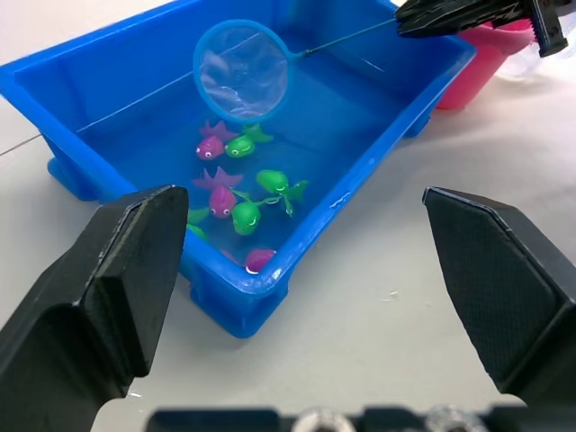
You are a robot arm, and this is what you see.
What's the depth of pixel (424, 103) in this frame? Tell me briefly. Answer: Somewhere near 23.9 cm.
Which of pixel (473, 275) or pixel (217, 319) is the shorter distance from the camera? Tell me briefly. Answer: Closer: pixel (473, 275)
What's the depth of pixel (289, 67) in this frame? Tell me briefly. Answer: Close to 25.8 cm.
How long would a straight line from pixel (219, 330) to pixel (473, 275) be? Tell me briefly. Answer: Estimated: 16.3 cm.
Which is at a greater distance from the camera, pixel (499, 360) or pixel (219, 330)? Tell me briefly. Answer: Probably pixel (219, 330).
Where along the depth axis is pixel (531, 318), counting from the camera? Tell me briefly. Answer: That's 6.1 cm.
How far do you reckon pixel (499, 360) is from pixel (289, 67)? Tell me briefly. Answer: approx 23.6 cm
